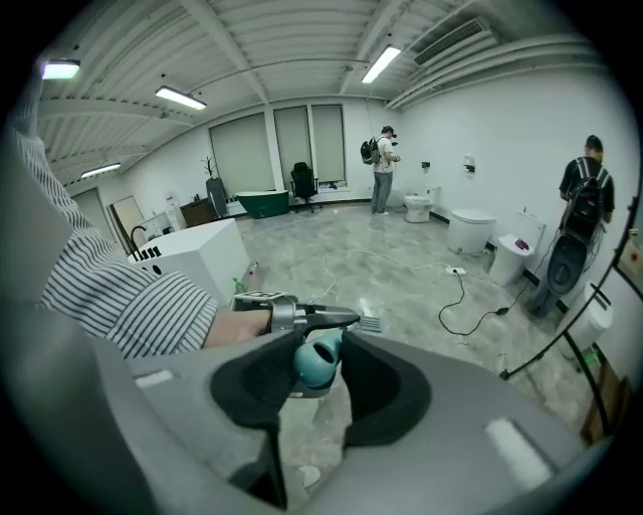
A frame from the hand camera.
> Estimate how far from the lens the surface at <329, 121> is. Answer in feet. Leave out the unit.
10.1
> From the camera, how far is the surface at <253, 261> in feet? Leave out the unit.
5.8
> Let me check the distance from the surface at <384, 222> to the handle seen at <316, 363>. Answer in feet. Leave out the unit.
9.1
